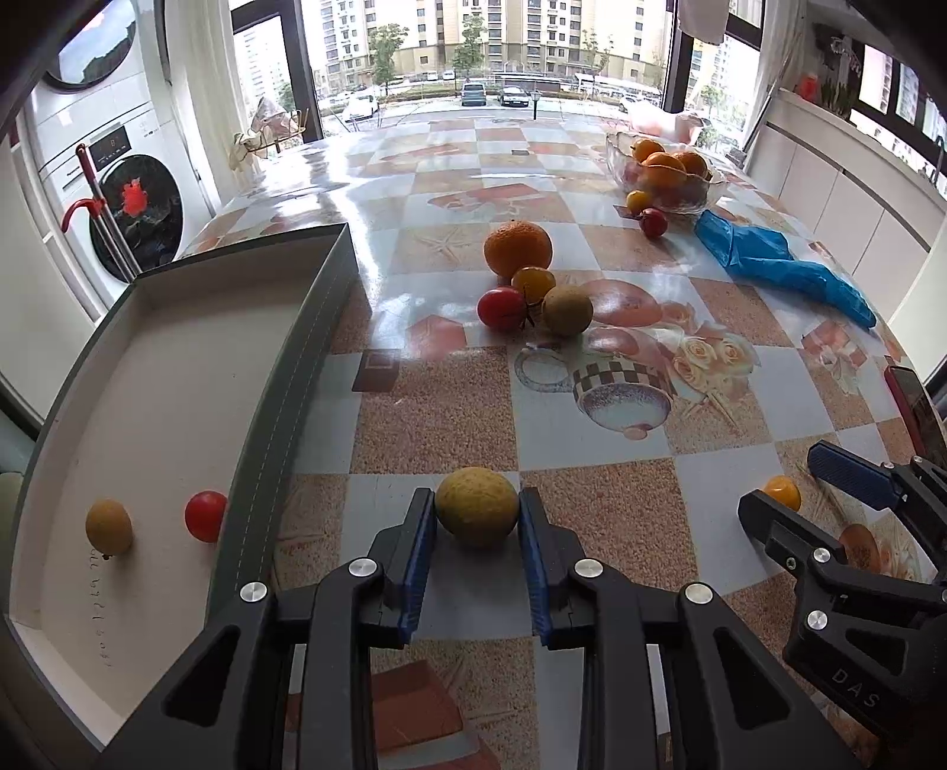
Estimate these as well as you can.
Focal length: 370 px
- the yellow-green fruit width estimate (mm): 26
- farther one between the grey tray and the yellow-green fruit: grey tray
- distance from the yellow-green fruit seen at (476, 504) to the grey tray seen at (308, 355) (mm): 101
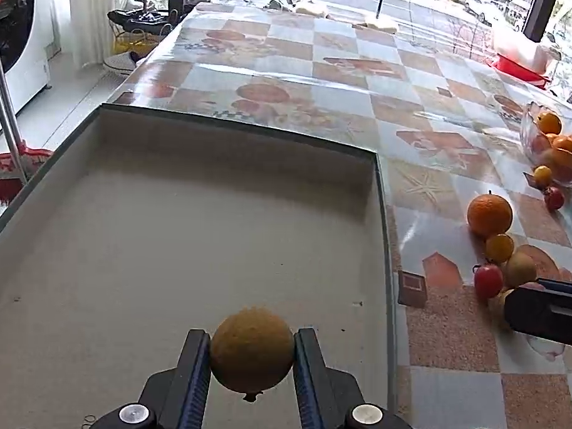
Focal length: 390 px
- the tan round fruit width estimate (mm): 27
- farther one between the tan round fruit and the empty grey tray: empty grey tray
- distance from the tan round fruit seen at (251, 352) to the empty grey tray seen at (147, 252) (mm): 131
